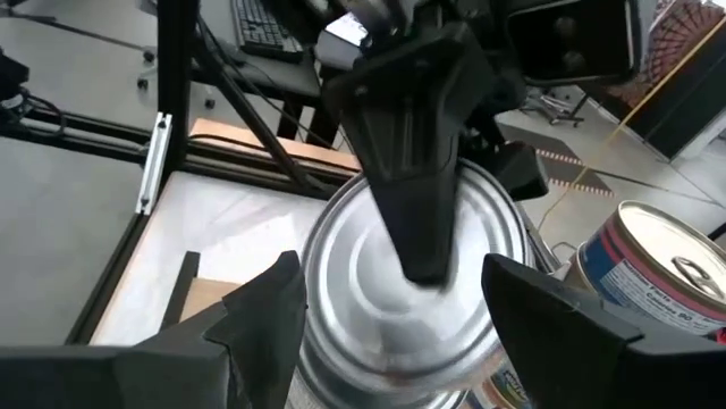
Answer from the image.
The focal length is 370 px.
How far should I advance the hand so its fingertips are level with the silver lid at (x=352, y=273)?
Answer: Ignoring sideways offset, the silver lid at (x=352, y=273) is ahead of the fingertips along the tool axis by 2.9 centimeters.
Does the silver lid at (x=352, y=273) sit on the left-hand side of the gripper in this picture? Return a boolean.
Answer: true
